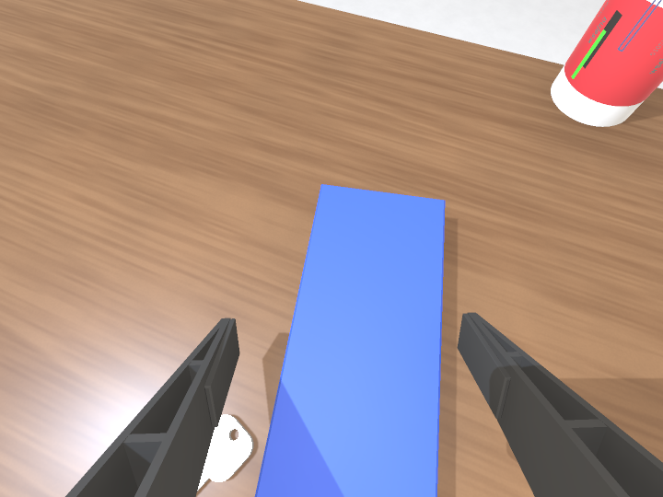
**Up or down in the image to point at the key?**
Down.

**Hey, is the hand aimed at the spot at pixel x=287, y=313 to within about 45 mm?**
Yes.

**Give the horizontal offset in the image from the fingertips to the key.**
Left 46 mm.

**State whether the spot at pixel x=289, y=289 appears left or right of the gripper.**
Left.

